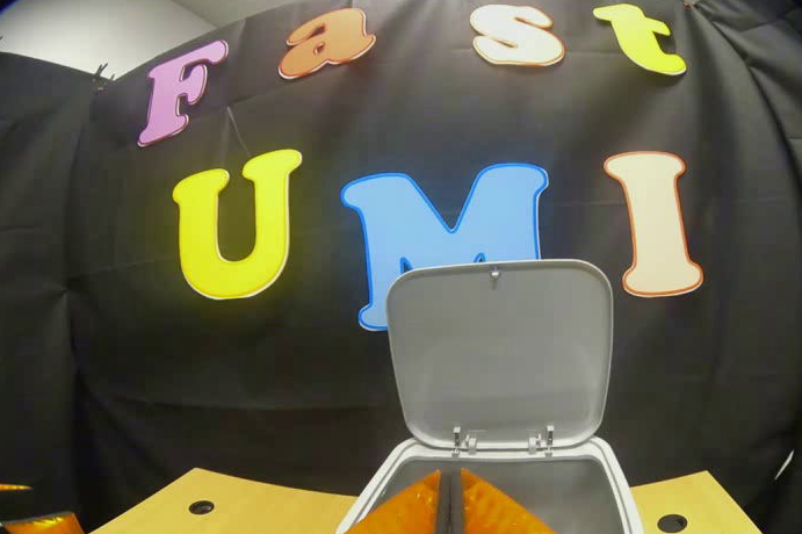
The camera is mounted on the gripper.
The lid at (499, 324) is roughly 20.4 centimeters across.
